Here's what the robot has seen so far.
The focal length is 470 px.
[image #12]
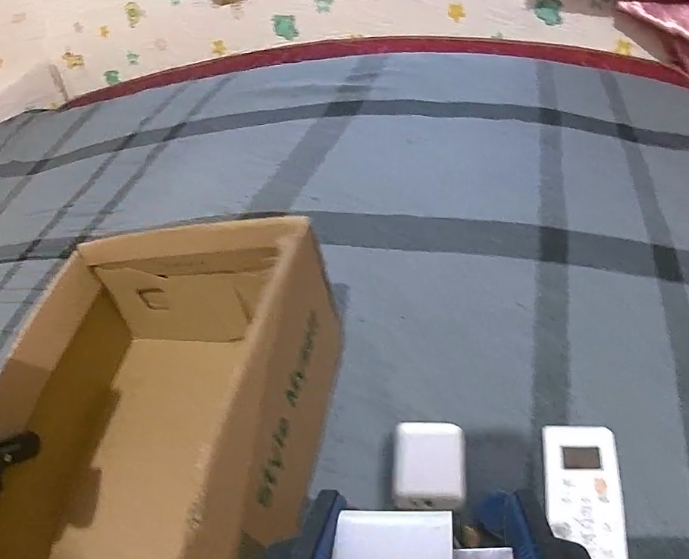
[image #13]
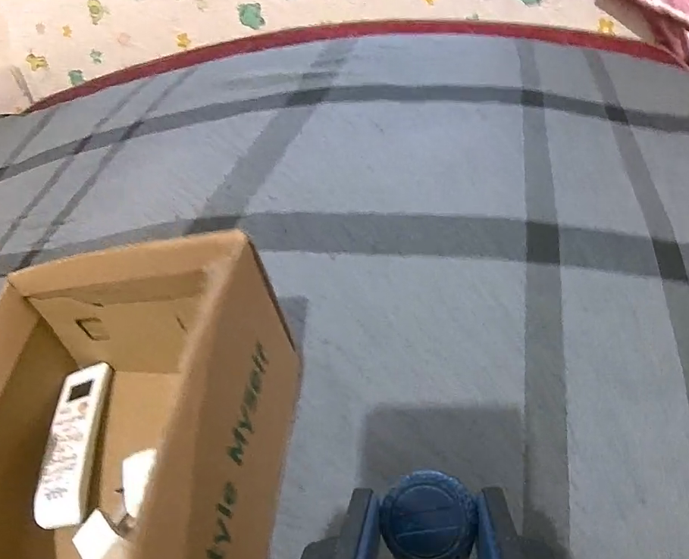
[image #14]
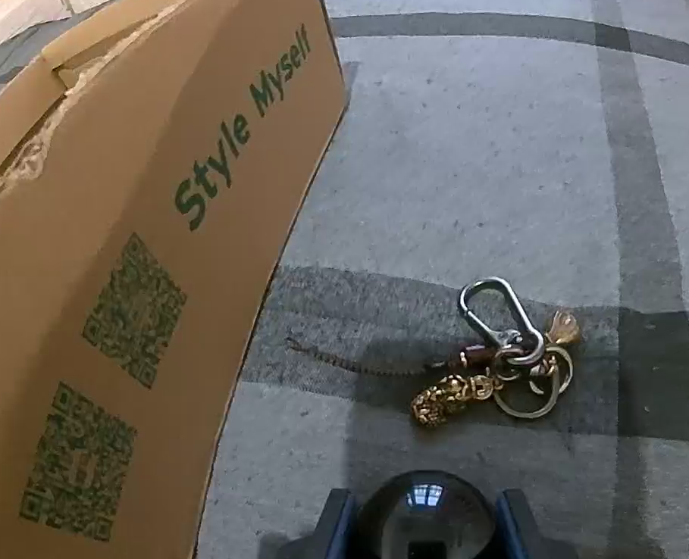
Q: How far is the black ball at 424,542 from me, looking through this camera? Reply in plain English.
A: About 8.6 centimeters.
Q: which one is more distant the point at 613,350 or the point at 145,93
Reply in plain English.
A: The point at 613,350 is the more distant one.
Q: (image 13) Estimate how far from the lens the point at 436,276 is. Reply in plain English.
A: Roughly 35.3 centimeters from the viewpoint.
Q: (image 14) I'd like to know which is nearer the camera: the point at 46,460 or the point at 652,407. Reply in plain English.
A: The point at 46,460 is closest.
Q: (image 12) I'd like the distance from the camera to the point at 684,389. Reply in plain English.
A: It's roughly 27.2 centimeters from the lens.
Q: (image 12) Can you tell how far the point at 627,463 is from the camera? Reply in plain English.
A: It's about 24.3 centimeters away.
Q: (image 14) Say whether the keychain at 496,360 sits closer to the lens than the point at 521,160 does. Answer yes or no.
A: Yes.
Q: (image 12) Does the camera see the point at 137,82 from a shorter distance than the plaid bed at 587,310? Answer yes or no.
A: No.
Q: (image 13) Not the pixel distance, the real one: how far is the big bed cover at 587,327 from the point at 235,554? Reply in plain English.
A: Straight line: 26.8 centimeters.
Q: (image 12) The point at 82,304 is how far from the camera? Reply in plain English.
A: About 34.9 centimeters from the camera.
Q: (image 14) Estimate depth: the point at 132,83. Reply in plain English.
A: About 11.2 centimeters.
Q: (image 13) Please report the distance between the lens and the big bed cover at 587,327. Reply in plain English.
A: I'd estimate 29.6 centimeters.
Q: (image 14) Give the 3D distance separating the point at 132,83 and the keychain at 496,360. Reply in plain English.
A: Approximately 14.1 centimeters.
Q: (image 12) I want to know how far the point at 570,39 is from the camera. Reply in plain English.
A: 100.5 centimeters, roughly.
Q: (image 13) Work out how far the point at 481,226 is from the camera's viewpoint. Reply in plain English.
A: I'd say 38.8 centimeters.
